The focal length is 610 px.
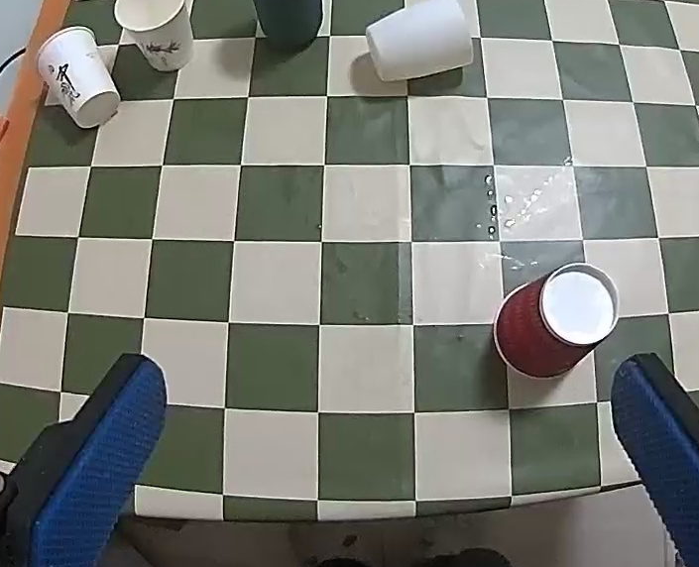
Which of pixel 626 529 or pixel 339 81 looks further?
pixel 626 529

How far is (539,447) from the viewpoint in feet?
1.617

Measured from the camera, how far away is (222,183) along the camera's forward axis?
1.854 ft

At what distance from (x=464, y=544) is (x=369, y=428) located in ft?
2.420

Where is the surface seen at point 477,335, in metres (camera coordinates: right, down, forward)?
(0.110, 0.047, 0.520)

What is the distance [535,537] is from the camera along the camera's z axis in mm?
1109

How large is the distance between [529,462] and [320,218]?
286mm

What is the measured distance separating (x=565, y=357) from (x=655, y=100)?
32.9 cm

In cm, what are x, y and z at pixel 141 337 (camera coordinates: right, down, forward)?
(-18.8, 5.3, 52.9)

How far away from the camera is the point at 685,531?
3.20 inches

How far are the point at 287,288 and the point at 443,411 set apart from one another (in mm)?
173

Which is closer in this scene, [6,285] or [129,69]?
[6,285]

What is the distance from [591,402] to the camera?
19.69 inches

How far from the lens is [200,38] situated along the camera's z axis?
23.95 inches

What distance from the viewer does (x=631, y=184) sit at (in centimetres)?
54.9

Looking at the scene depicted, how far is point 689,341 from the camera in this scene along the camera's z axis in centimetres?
50.8
